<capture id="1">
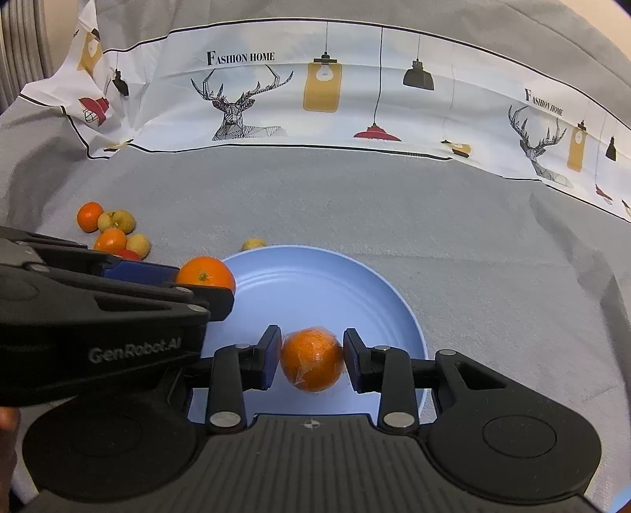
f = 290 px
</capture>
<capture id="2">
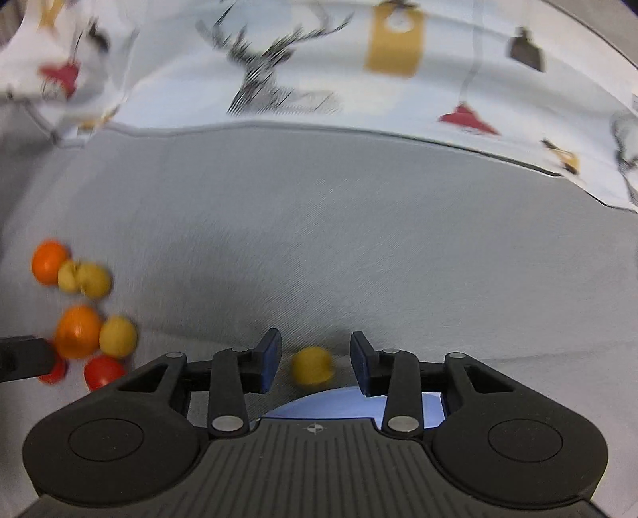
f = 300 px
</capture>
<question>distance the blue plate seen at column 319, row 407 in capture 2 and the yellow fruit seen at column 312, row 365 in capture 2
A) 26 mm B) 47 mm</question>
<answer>A</answer>
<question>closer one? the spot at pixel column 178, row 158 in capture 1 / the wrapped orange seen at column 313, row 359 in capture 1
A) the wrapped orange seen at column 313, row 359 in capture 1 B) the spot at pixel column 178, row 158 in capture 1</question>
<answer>A</answer>
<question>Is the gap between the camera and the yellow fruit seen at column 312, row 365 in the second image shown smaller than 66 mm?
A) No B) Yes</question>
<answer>A</answer>
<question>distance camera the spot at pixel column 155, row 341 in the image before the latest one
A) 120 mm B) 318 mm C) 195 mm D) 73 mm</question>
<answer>D</answer>
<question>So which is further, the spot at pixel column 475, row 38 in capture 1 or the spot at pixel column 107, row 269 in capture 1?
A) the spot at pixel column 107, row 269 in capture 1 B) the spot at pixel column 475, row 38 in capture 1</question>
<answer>B</answer>
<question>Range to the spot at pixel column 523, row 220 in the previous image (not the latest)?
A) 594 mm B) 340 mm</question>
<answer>B</answer>
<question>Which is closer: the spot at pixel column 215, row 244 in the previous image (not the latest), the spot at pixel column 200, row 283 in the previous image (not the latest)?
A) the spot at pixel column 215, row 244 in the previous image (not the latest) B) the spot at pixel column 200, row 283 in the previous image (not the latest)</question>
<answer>B</answer>
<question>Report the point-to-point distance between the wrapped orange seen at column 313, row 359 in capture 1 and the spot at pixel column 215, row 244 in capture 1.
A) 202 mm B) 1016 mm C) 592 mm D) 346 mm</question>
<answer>A</answer>
